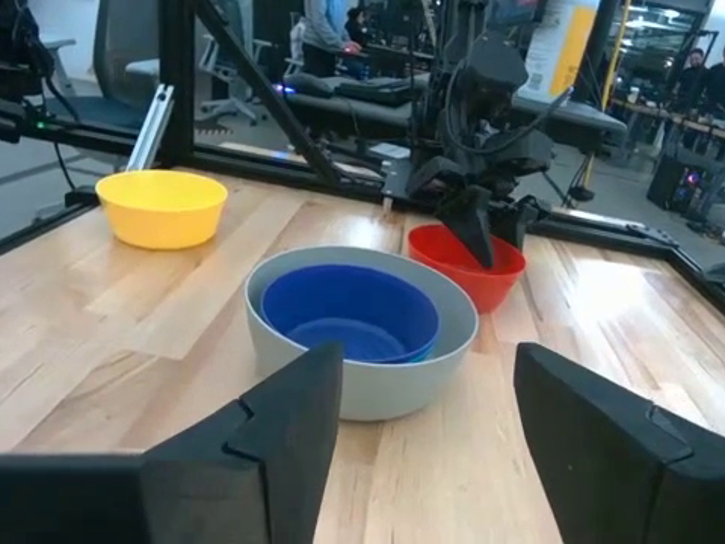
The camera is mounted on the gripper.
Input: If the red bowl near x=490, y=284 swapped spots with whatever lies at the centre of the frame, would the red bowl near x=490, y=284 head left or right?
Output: left
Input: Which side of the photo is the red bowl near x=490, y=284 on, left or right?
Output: right
